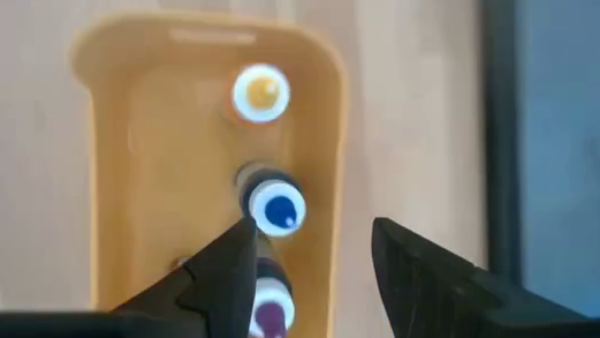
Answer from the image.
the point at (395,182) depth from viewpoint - 305 mm
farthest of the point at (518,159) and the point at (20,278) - The point at (518,159)
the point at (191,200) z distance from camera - 267 mm
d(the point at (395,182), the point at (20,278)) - 288 mm
